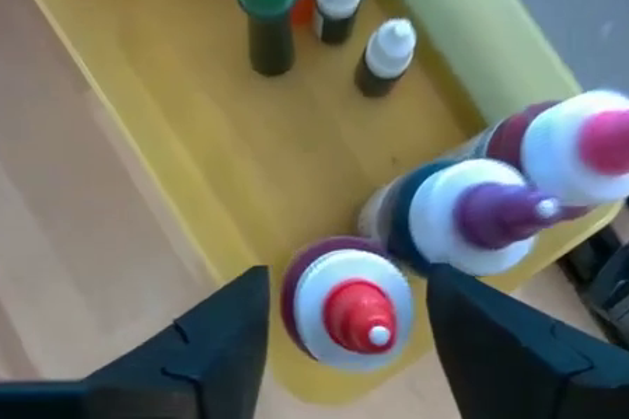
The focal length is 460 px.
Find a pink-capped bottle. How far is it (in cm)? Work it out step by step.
Pixel: (587, 143)
Edge pixels: (570, 98), (610, 201)
Size in pixels = √((610 - 570)² + (201 - 98)²) = 110 px
Physical size ≈ 2.7 cm
Depth = focal length × physical size / size in pixels = 460 × 2.7 / 110 = 11.3 cm
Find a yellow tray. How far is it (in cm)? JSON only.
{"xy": [269, 152], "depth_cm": 20.1}
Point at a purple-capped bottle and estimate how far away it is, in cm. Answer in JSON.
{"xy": [460, 215], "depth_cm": 10.1}
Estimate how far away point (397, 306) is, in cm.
9.5
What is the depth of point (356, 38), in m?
0.205
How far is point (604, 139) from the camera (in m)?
0.101
